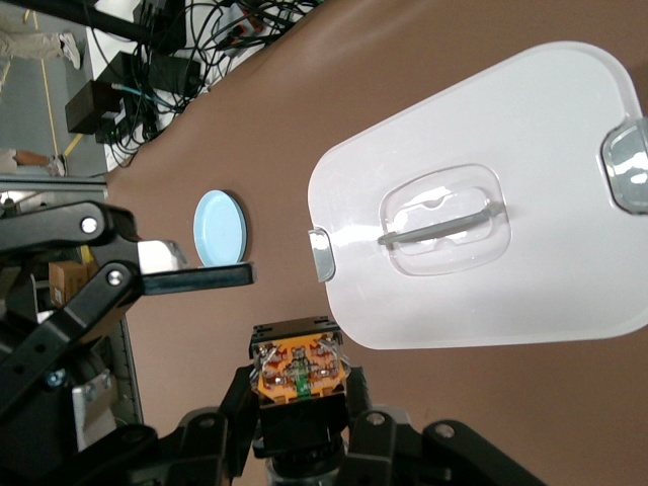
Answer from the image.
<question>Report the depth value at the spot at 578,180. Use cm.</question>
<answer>29.6 cm.</answer>
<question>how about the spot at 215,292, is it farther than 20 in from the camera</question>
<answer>Yes.</answer>
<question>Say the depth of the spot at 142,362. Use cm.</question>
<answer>119.6 cm.</answer>
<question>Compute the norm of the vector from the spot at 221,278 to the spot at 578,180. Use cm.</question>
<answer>27.9 cm.</answer>
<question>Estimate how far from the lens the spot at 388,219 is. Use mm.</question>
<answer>412 mm.</answer>
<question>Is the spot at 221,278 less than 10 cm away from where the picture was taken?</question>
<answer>No.</answer>
